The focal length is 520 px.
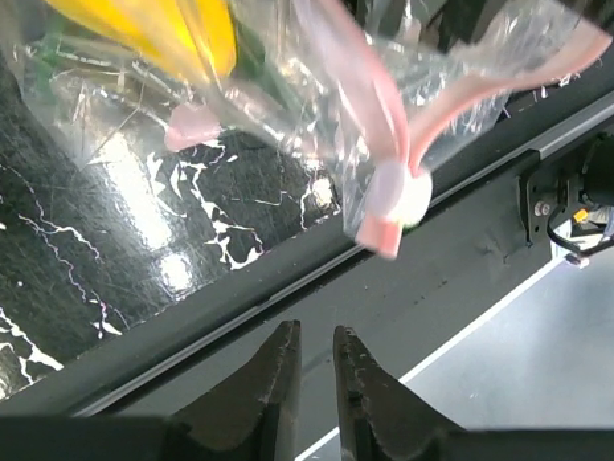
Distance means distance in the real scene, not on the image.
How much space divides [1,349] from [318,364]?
0.200m

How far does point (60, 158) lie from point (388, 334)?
0.864 ft

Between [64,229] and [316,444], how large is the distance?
24.7 centimetres

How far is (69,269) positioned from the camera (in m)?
0.266

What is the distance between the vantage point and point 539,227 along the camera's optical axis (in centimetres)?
46.5

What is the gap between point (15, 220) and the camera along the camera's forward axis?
0.814ft

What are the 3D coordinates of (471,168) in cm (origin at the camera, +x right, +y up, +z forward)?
(13.2, 4.9, 41.1)

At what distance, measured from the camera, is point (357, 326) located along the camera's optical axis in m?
0.382

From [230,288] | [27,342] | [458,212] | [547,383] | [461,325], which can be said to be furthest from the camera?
[547,383]

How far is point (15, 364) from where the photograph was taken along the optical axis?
0.863 ft

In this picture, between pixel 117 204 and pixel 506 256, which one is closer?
pixel 117 204

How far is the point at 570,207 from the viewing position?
1.585 ft

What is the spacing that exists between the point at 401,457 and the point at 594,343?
0.671 m

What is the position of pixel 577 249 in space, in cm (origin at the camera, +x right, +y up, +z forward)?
(27.0, -1.9, 50.2)

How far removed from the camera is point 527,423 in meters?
0.564

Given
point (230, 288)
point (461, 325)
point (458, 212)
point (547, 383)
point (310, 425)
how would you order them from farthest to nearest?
point (547, 383) → point (461, 325) → point (458, 212) → point (310, 425) → point (230, 288)

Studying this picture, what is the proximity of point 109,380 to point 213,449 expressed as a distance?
279mm

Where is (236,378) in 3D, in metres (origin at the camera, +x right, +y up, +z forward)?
(-0.013, -0.027, 0.095)

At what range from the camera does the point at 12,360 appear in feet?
0.859

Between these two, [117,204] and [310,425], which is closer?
[117,204]

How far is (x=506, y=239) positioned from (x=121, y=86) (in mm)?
341

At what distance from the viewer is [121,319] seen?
287mm

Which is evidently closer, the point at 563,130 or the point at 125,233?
the point at 125,233
